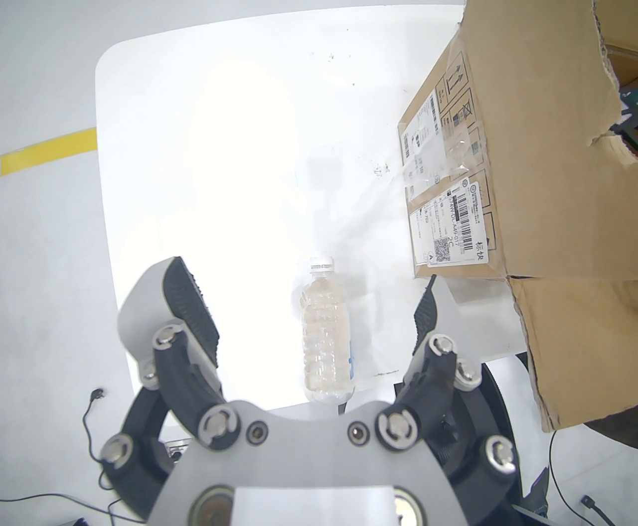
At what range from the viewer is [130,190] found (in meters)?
0.33

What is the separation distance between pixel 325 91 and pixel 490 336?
0.45 meters

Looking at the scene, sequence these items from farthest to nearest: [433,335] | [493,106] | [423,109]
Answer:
[423,109] → [493,106] → [433,335]

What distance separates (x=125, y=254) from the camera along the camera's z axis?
0.33 m

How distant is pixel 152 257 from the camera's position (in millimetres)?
334

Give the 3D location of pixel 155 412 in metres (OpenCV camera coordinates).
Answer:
(-0.051, 0.049, 0.076)

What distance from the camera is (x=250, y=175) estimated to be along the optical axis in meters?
0.34

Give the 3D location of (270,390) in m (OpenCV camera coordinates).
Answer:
(-0.056, 0.178, 0.337)

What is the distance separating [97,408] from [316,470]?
456 millimetres

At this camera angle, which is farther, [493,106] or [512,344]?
[512,344]

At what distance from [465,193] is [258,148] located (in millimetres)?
276

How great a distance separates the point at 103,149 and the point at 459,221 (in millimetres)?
484

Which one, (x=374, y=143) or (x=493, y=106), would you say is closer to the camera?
(x=493, y=106)

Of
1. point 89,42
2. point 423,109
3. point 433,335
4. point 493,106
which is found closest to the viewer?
point 433,335

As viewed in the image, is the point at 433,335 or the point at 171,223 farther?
the point at 171,223

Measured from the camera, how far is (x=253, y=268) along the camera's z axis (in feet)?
1.12

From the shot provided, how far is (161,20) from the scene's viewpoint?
0.35 metres

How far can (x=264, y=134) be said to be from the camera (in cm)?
34.6

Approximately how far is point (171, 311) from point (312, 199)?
0.29 metres

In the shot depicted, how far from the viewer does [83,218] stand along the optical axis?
33.3 centimetres

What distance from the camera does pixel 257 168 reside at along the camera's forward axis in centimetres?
34.5

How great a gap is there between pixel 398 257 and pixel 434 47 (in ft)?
1.16

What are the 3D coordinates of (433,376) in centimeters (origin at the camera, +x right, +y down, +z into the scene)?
(4.0, 3.6, 7.6)
